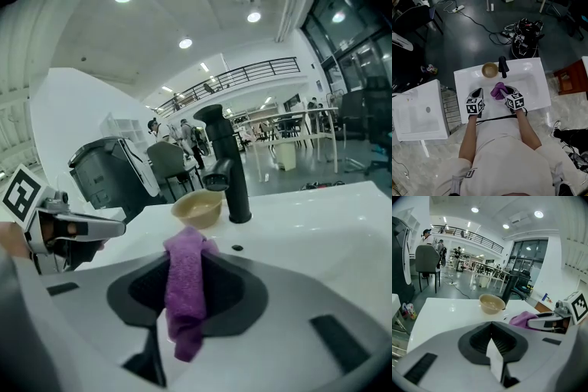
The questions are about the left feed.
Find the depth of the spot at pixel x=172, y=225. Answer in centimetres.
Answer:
27.5 centimetres
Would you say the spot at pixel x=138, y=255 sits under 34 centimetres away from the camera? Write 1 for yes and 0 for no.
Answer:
1
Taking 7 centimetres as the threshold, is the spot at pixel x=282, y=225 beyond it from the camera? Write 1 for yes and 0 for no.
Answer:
1
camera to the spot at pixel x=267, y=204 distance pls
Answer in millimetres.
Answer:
215 millimetres
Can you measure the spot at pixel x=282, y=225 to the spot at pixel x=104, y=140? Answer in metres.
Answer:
1.197 metres
